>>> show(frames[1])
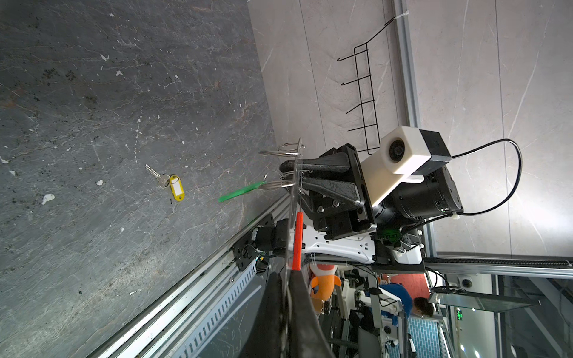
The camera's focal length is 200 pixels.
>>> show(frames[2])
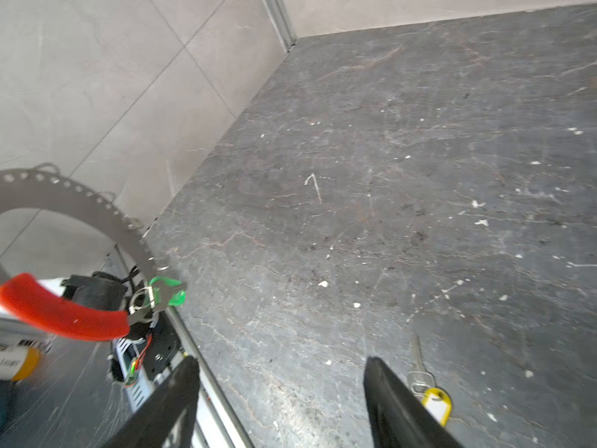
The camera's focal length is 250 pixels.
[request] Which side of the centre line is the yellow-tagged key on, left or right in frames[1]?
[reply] left
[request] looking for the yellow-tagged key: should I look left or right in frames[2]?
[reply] right
